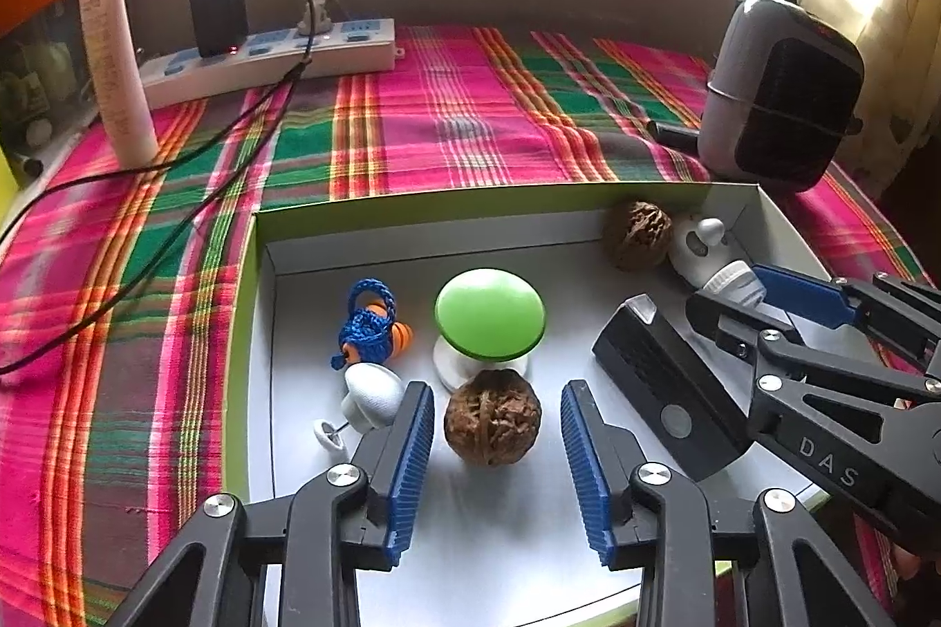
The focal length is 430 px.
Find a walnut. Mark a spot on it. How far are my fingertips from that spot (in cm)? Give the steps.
Where the fingertips would meet: at (495, 395), depth ≈ 13.1 cm
Walnut: at (490, 424), depth ≈ 11.2 cm
Ahead = object depth − fingertip depth = 11.2 − 13.1 = -1.9 cm
Right of the fingertips ≈ -0.1 cm
Down from the fingertips ≈ 0.3 cm
Total distance = √(ahead² + right² + down²) = √((-1.9)² + (-0.1)² + 0.3²) = 1.9 cm
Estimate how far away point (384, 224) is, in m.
0.156
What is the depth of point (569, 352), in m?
0.156
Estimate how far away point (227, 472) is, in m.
0.081
